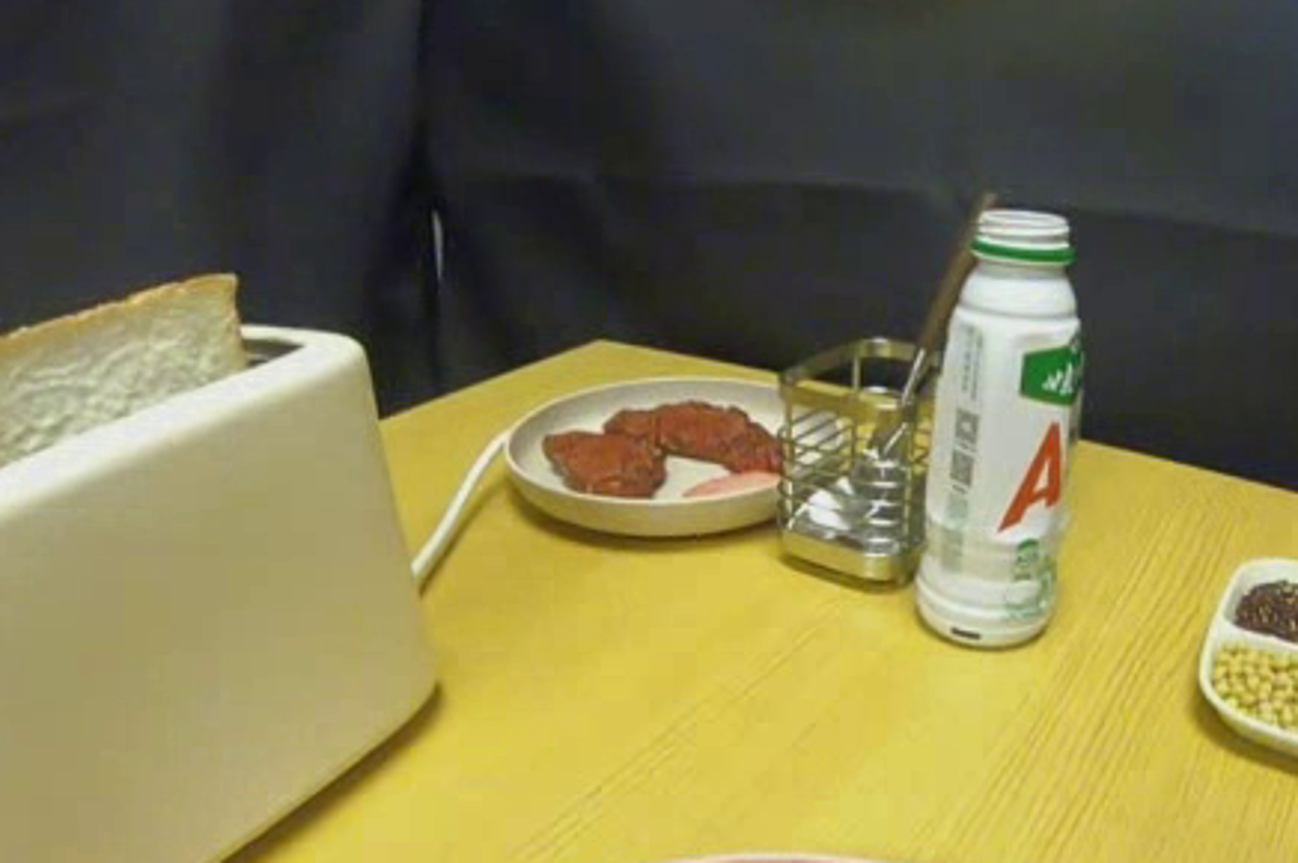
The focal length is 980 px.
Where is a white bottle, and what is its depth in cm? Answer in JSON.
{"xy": [1004, 427], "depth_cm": 36.7}
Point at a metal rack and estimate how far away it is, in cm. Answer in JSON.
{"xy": [855, 459], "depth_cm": 45.0}
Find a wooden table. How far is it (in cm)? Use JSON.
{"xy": [689, 712], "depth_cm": 37.9}
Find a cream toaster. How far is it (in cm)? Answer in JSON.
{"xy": [105, 653], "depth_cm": 23.1}
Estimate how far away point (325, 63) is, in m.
0.744
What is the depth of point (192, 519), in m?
0.247
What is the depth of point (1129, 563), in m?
0.485
